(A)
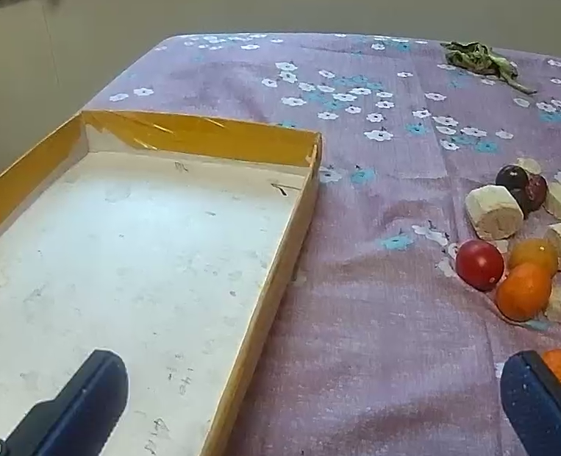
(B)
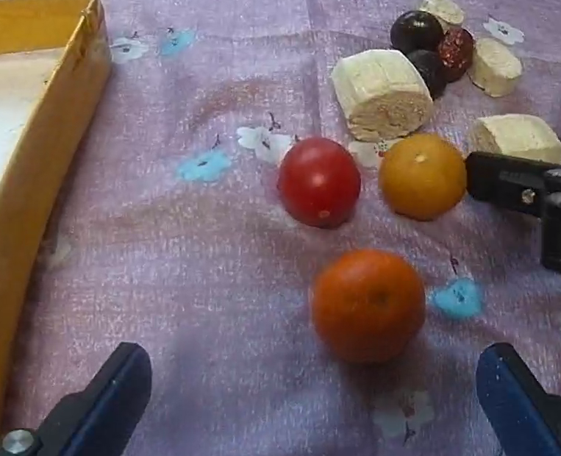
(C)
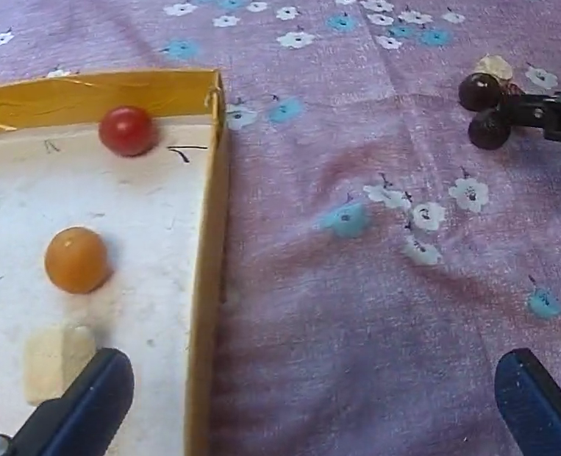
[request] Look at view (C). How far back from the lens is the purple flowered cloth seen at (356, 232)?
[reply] approx. 0.220 metres
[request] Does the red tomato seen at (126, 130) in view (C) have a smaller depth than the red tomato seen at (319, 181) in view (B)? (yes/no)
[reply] no
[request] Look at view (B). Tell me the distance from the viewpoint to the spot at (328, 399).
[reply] approx. 0.136 metres
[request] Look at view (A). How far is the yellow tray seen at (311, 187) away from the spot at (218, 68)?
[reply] approx. 0.317 metres
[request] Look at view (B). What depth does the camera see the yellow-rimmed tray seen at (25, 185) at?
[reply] approx. 0.142 metres
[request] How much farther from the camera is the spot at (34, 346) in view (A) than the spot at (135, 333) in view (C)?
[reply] 0.033 metres
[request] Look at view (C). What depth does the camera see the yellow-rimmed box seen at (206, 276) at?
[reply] approx. 0.179 metres
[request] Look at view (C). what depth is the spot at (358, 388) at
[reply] approx. 0.183 metres
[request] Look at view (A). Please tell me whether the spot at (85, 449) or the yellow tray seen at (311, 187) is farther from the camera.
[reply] the yellow tray seen at (311, 187)
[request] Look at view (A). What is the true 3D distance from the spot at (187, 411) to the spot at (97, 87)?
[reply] approx. 1.498 metres
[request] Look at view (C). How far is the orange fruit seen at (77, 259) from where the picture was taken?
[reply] approx. 0.194 metres
